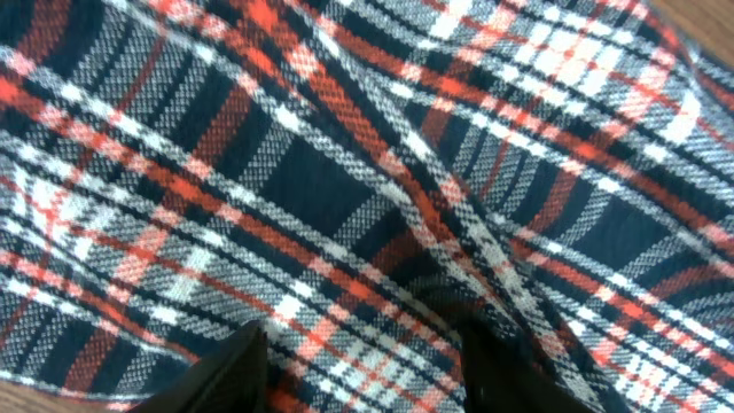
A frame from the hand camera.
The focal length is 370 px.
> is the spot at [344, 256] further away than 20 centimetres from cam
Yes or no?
no
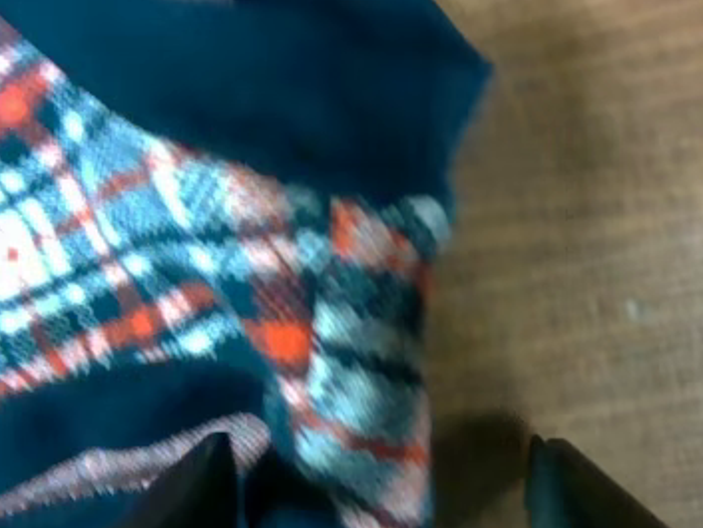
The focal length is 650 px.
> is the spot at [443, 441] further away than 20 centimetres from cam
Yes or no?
no
